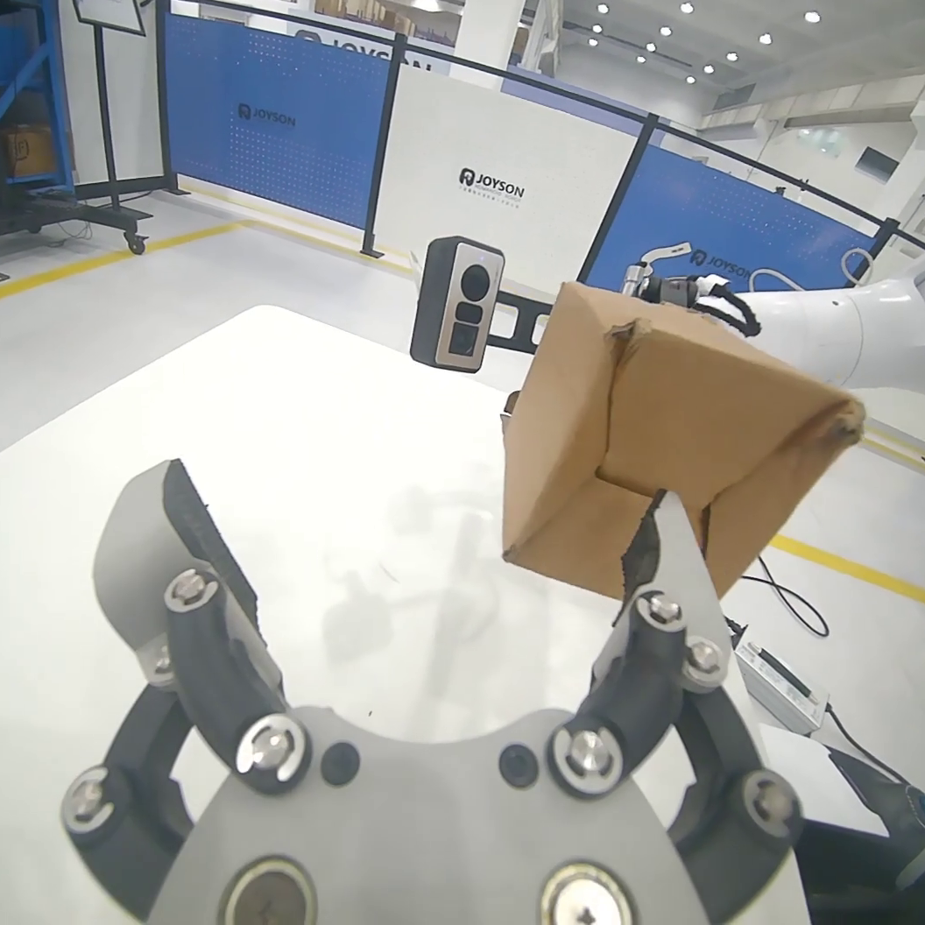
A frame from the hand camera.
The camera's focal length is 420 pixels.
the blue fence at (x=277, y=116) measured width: 0.90 meters
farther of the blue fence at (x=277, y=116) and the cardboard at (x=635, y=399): the blue fence
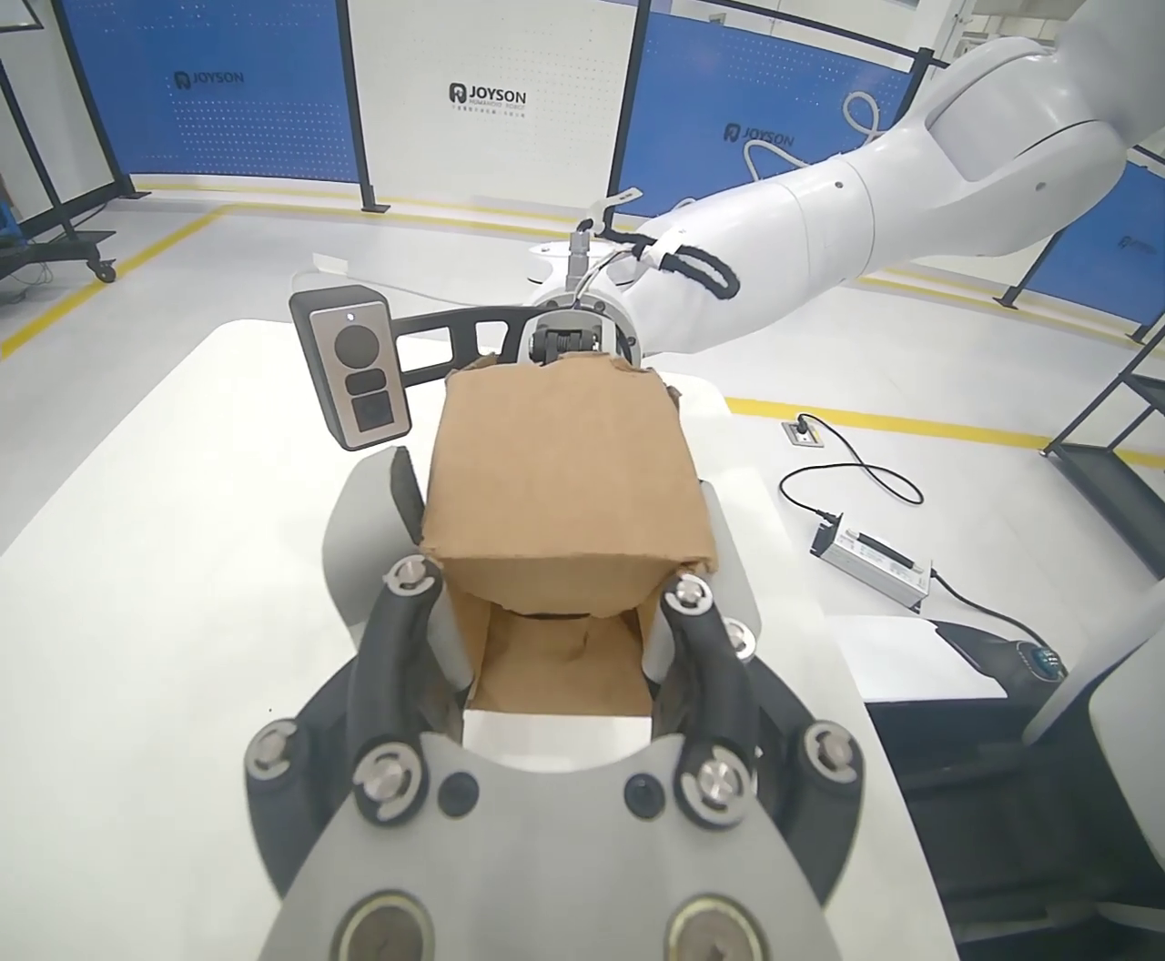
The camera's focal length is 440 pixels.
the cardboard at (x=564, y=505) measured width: 0.07 meters
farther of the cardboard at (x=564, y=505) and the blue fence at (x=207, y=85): the blue fence
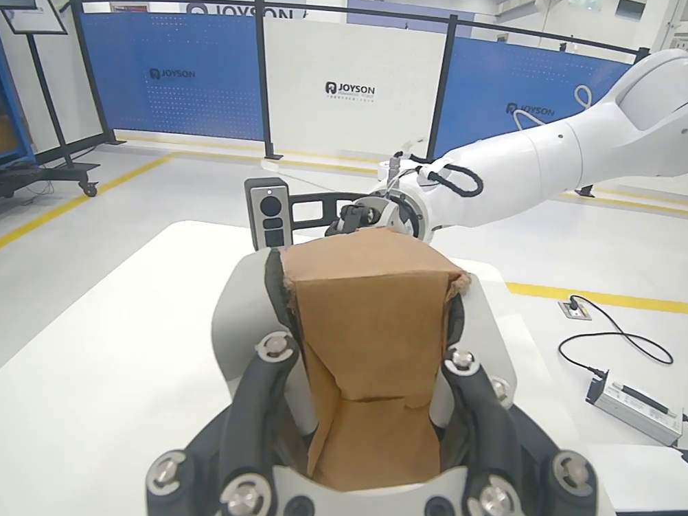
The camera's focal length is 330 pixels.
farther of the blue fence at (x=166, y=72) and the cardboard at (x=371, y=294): the blue fence
